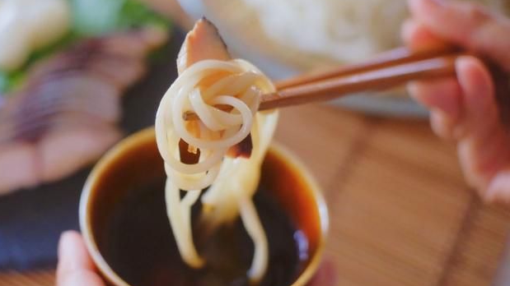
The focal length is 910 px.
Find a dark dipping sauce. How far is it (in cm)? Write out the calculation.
Position in the image: (222, 248)
Edges: (88, 220), (317, 246)
Size in pixels = √((317 - 88)² + (246 - 220)²) = 230 px
Actual size ≈ 8.1 cm
Depth = focal length × actual size / size in pixels = 910 × 8.1 / 230 = 32.0 cm
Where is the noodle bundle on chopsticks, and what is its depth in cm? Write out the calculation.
Position in the image: (214, 143)
Edges: (209, 22), (254, 281)
Size in pixels = √((254 - 209)² + (281 - 22)²) = 263 px
Actual size ≈ 7.9 cm
Depth = focal length × actual size / size in pixels = 910 × 7.9 / 263 = 27.3 cm
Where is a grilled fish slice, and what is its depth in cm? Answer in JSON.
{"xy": [57, 116], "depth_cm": 41.1}
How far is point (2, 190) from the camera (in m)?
0.38
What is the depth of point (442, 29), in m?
0.39
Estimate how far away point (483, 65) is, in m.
0.38
